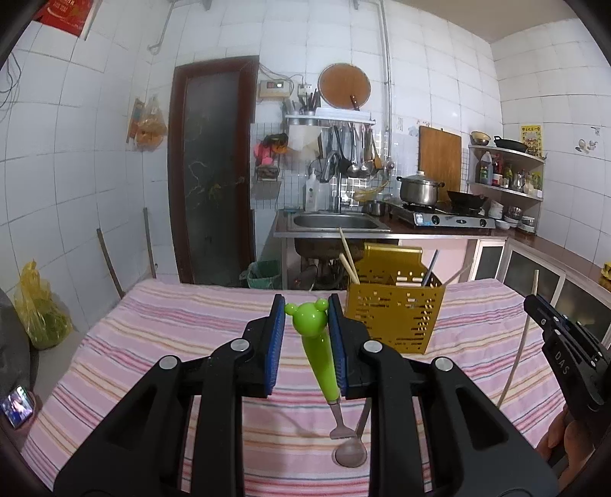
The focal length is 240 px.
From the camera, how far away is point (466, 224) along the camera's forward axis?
3.911ft

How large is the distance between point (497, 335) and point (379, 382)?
1.625ft

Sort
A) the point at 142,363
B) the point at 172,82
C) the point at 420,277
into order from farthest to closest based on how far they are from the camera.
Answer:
the point at 172,82 → the point at 420,277 → the point at 142,363

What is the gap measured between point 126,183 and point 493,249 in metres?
2.53

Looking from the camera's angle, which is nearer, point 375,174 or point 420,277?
point 420,277

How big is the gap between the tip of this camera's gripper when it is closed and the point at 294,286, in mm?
1480

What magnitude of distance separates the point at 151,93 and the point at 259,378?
6.701 feet

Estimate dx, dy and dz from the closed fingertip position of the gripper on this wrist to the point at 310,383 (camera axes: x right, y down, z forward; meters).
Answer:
(0.007, 0.165, 0.165)

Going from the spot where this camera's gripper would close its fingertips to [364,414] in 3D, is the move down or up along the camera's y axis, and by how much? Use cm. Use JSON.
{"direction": "down", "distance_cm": 17.6}

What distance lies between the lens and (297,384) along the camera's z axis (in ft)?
0.96

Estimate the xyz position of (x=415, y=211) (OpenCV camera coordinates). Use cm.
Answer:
(60.9, -17.7, 120.4)

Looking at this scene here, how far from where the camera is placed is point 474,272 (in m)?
1.23

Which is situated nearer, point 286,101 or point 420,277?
point 420,277

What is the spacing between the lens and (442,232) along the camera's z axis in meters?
1.15

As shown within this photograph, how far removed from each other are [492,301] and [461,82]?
2.02 metres

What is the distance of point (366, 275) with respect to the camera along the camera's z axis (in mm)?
397

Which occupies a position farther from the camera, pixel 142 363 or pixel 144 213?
pixel 144 213

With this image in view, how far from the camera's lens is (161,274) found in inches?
66.85

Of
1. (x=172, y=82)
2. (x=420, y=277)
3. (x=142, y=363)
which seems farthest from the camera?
(x=172, y=82)

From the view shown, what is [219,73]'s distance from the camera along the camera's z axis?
1277mm

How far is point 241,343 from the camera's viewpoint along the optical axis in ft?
0.25

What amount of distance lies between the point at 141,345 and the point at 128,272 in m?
1.37

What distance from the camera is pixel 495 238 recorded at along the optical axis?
3.852 ft

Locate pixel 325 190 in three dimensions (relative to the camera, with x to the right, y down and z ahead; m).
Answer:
(0.135, -0.349, 1.534)

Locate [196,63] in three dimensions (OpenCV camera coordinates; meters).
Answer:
(-0.809, -1.333, 1.220)

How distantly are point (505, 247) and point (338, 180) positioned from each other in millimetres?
1272

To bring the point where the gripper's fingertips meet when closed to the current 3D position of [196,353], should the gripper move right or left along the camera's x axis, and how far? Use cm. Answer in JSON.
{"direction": "left", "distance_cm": 17.8}
